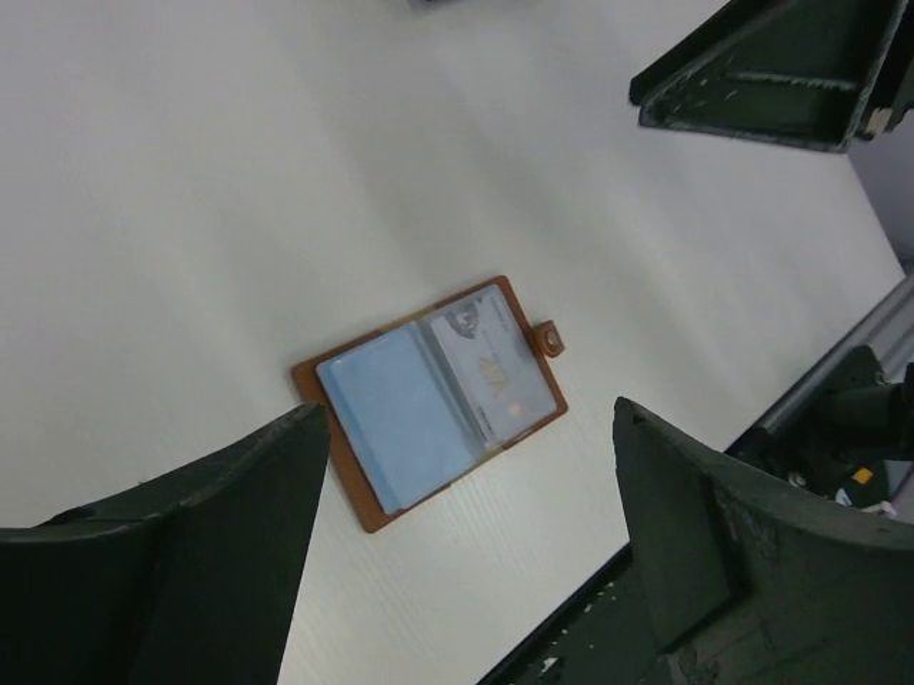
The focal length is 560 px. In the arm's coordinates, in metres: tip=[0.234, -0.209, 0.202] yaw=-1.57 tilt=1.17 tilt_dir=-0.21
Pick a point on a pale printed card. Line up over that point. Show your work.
Pale printed card: at (493, 363)
Spot straight below the gripper: (331, 453)
Offset right in the picture ~ 0.099 m
Offset up in the picture ~ 0.058 m
Picture right, in the arm's axes = (cos(yaw), sin(yaw)) = (cos(-1.57), sin(-1.57)) = (0.001, -1.000)
Picture up, in the arm's axes = (-sin(yaw), cos(yaw)) = (1.000, 0.001)
Move = offset right * picture right + offset up * picture up = 0.099 * (0.001, -1.000) + 0.058 * (1.000, 0.001) = (0.058, -0.099) m
New position = tip + move = (0.234, -0.209) + (0.058, -0.099) = (0.292, -0.308) m
Length of the move = sqrt(0.058**2 + (-0.099)**2) = 0.115 m
Lined up before moving (within 0.02 m)? 0.115 >= 0.02, so no
